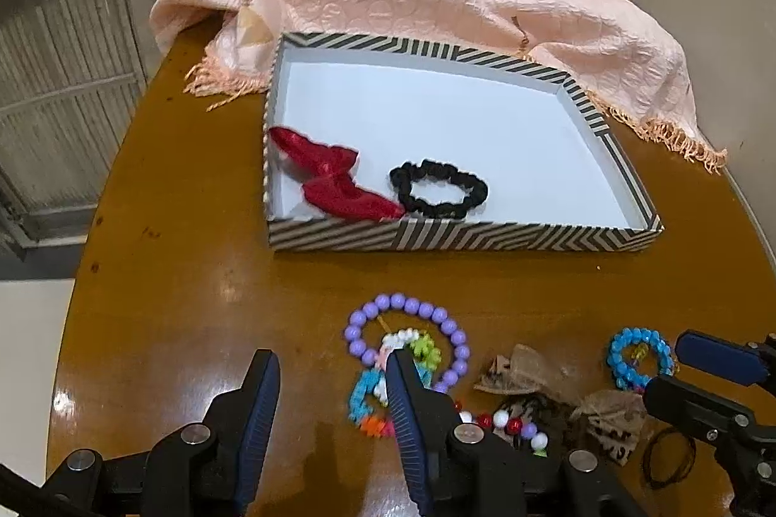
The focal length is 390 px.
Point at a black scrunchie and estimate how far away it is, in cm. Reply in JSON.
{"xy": [402, 177], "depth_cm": 27.4}
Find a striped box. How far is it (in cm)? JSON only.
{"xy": [325, 231], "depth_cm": 22.8}
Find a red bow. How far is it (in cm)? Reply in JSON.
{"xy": [332, 189], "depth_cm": 21.8}
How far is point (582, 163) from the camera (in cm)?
32.7
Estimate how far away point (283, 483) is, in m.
0.18
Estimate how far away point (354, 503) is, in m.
0.18
